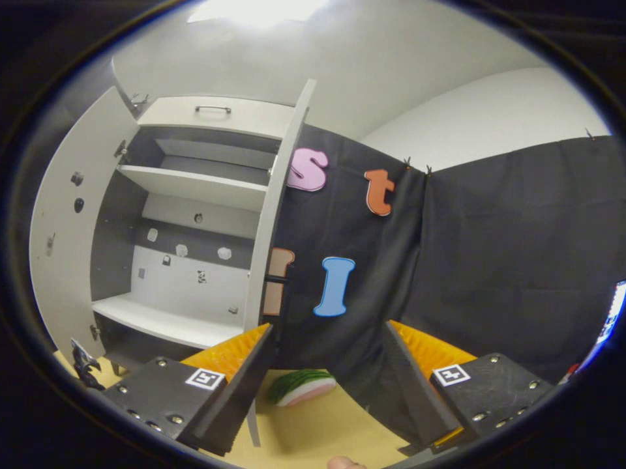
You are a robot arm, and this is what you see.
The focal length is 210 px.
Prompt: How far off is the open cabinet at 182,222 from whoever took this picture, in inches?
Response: ~25.1 inches.

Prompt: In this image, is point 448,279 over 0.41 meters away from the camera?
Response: Yes.

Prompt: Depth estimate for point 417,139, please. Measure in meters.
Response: ~1.392 meters.

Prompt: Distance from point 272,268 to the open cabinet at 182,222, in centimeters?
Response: ~38.8 centimeters.

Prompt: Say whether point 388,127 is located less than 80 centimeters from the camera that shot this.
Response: No.

